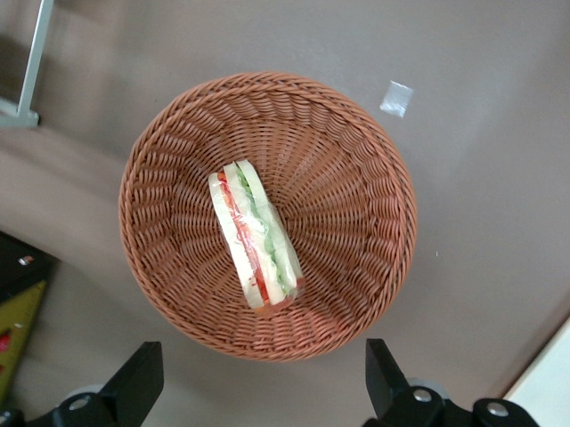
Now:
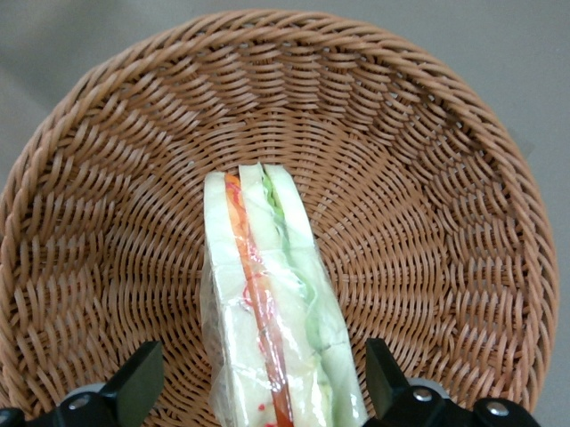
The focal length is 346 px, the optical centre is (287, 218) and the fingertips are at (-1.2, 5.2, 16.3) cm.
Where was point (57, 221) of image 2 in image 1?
[150, 181]
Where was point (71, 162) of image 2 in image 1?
[155, 154]
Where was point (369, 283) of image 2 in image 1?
[317, 209]
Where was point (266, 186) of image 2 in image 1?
[240, 175]
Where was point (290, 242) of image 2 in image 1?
[255, 204]
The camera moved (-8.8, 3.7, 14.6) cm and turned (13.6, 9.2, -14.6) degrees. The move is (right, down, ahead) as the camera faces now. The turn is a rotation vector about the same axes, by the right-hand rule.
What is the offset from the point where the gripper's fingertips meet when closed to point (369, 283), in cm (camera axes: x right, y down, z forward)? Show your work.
Same point in image 1: (317, 209)
Lens distortion: small
With the camera's turn undone = (317, 209) rotated by (-13.6, -9.2, 14.6) degrees = (252, 292)
Parallax in x = 252 - 369 = -117 px
Pixels from centre = 252 - 287 = -35 px
Depth = (focal length * move right - pixels from centre * move ahead) / parallax = (346 * (-8.8) - (-35) * 14.6) / (-117) = (-3044.8 - (-511)) / (-117) = -2533.8 / (-117) = 21.7 cm
Right of the camera = (x - centre x) * depth / focal length = (369 - 287) * 21.7 / 346 = 5.1 cm
Down from the camera = (y - centre y) * depth / focal length = (283 - 218) * 21.7 / 346 = 4.1 cm
Offset = (right, down, depth) - fingertips = (5.1, 4.1, 21.7) - (-1.2, 5.2, 16.3) = (6.3, -1.1, 5.4) cm
Is that point where the fingertips would close? no
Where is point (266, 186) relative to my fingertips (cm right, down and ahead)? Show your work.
Same point in image 1: (240, 175)
Lens distortion: small
With the camera's turn undone = (240, 175) rotated by (-13.6, -9.2, 14.6) degrees = (185, 239)
Parallax in x = 185 - 266 = -81 px
Pixels from centre = 185 - 287 = -102 px
Depth = (focal length * move right - pixels from centre * move ahead) / parallax = (346 * (-8.8) - (-102) * 14.6) / (-81) = (-3044.8 - (-1489.2)) / (-81) = -1555.6 / (-81) = 19.2 cm
Right of the camera = (x - centre x) * depth / focal length = (266 - 287) * 19.2 / 346 = -1.2 cm
Down from the camera = (y - centre y) * depth / focal length = (186 - 218) * 19.2 / 346 = -1.8 cm
Offset = (right, down, depth) - fingertips = (-1.2, -1.8, 19.2) - (-1.2, 5.2, 16.3) = (0.0, -7.0, 2.9) cm
Is that point where the fingertips would close? no
